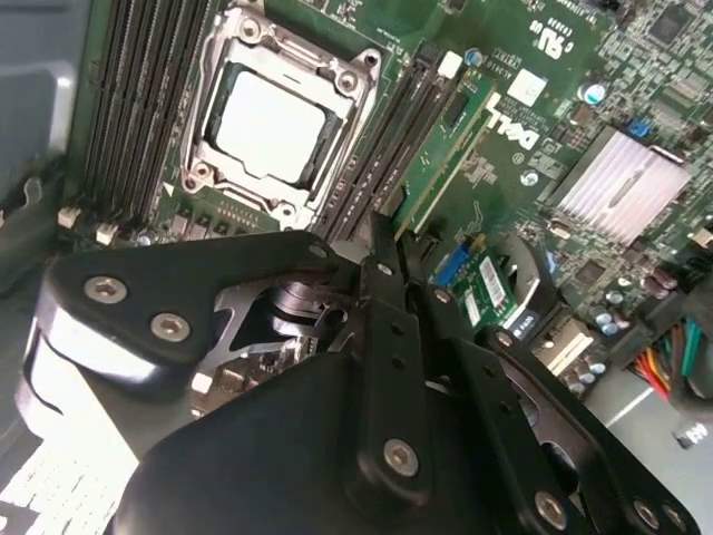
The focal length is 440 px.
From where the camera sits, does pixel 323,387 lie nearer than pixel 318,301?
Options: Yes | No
Yes
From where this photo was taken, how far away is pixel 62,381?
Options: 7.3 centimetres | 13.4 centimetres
7.3 centimetres
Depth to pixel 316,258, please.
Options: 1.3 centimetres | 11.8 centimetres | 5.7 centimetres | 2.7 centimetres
11.8 centimetres
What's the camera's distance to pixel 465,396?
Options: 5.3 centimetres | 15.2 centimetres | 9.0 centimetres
9.0 centimetres
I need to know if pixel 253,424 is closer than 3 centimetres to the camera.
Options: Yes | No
No
